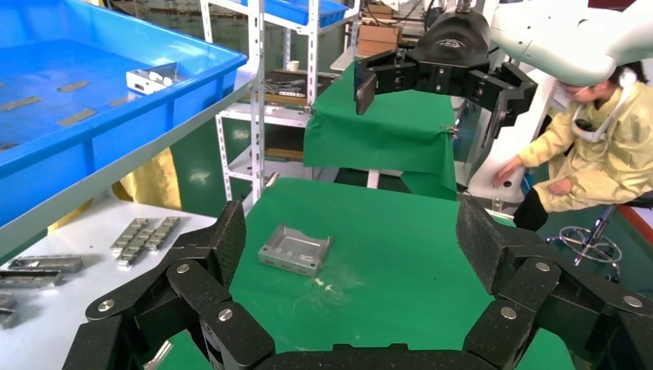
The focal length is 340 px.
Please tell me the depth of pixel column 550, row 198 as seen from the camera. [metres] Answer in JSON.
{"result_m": 1.328}
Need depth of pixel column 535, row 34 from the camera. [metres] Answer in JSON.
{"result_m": 0.443}
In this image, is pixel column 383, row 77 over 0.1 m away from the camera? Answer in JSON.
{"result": true}
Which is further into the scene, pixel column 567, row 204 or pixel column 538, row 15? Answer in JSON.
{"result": "pixel column 567, row 204"}
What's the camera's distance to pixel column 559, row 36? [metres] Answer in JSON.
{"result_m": 0.438}
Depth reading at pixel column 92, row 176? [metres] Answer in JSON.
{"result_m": 0.289}
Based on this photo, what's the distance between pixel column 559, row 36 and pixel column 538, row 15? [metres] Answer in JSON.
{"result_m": 0.039}
